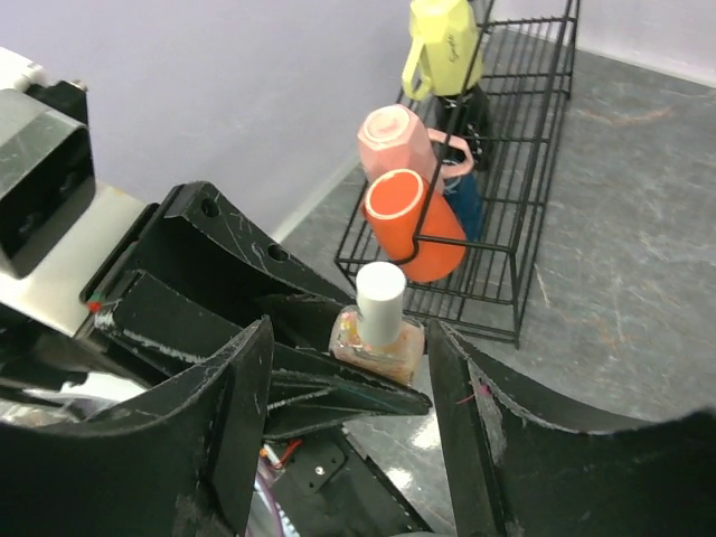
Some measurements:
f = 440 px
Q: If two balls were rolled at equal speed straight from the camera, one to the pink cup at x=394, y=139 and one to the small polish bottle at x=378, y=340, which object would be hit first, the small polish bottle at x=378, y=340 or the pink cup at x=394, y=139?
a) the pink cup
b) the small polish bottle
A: b) the small polish bottle
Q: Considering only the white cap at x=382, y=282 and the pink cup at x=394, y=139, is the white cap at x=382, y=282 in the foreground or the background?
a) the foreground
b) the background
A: a) the foreground
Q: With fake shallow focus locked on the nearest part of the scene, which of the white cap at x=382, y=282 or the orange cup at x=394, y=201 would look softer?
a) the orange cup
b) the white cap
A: a) the orange cup
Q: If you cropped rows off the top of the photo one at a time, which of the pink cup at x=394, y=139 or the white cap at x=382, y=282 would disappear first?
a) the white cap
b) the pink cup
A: b) the pink cup
